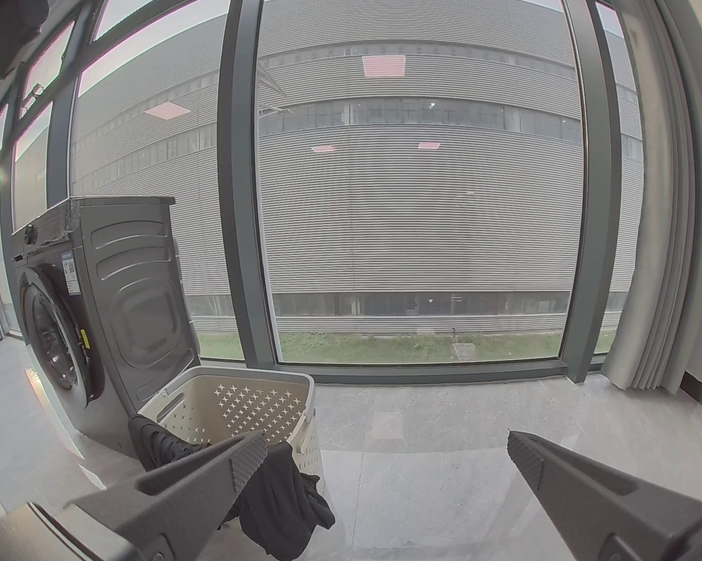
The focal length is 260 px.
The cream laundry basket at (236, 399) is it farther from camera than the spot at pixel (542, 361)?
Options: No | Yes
No

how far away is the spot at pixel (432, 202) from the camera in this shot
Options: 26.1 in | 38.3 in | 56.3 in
38.3 in

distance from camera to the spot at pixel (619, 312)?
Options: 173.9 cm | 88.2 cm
88.2 cm

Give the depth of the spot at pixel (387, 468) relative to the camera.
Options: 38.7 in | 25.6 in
25.6 in

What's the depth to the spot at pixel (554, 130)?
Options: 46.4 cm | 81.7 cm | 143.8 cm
81.7 cm

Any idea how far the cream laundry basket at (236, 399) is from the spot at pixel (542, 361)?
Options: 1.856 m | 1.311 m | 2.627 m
1.311 m

